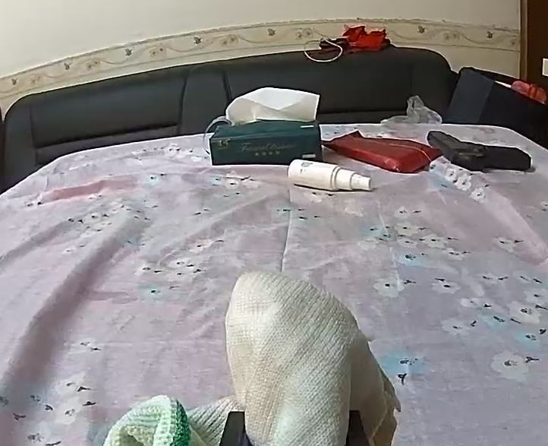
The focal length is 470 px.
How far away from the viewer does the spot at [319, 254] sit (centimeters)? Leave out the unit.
37.2
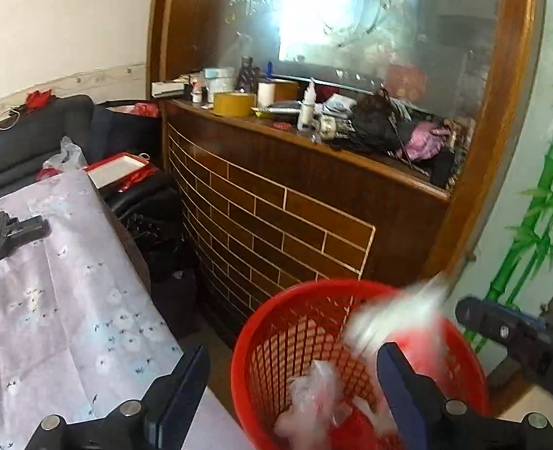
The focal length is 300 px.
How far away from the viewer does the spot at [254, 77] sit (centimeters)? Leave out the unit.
75.3
